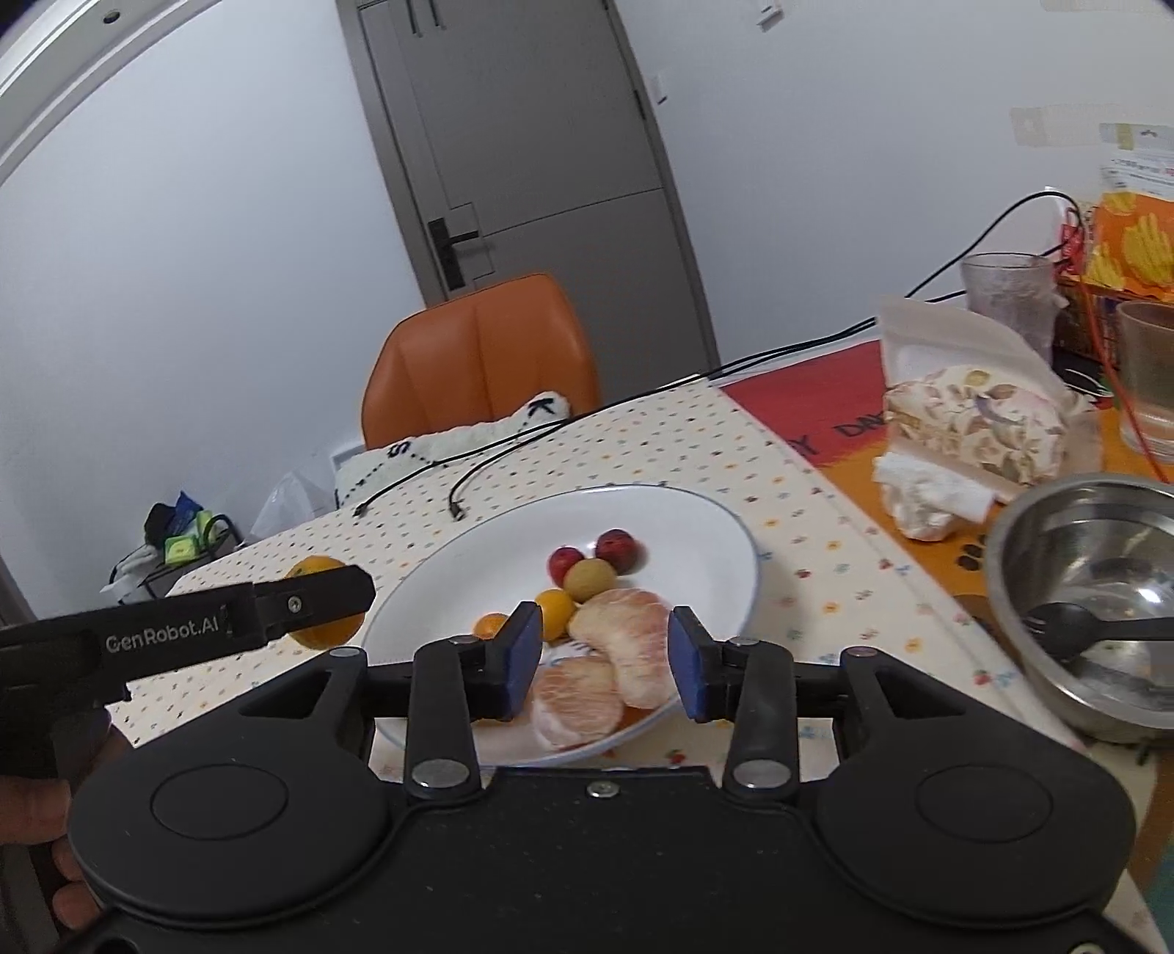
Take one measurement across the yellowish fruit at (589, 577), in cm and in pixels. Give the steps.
Physical span ≈ 2.8 cm
Opposite edges: (563, 590), (612, 567)
Apparent span = √((612 - 563)² + (590 - 567)²) = 54 px
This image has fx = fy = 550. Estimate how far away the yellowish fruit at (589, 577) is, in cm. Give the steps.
Distance = focal length · physical span / apparent span = 550 · 2.8 / 54 = 28.5 cm
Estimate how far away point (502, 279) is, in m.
1.62
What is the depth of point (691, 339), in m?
1.82
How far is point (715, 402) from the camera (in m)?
0.52
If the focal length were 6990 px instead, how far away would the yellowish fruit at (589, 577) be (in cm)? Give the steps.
Distance = focal length · physical span / apparent span = 6990 · 2.8 / 54 = 362.4 cm
